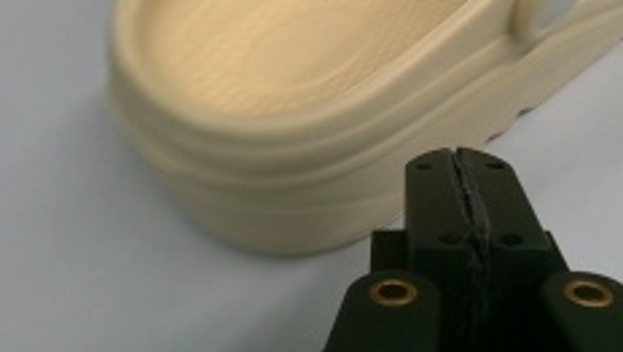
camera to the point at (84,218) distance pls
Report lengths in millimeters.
175

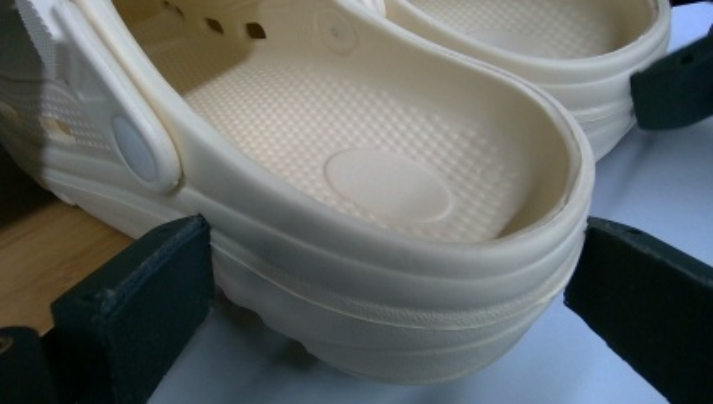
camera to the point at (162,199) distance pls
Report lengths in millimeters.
90

